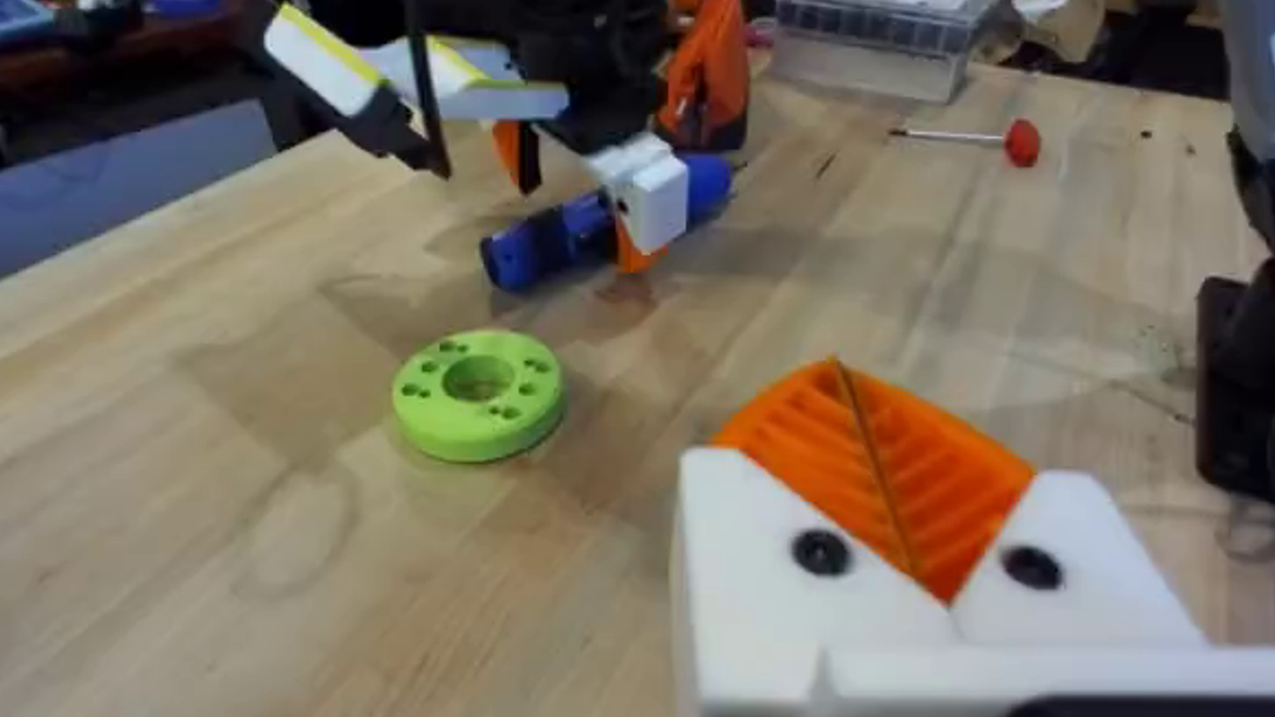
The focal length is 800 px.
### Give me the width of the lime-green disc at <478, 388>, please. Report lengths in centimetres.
8.7

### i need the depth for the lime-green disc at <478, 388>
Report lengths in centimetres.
43.9

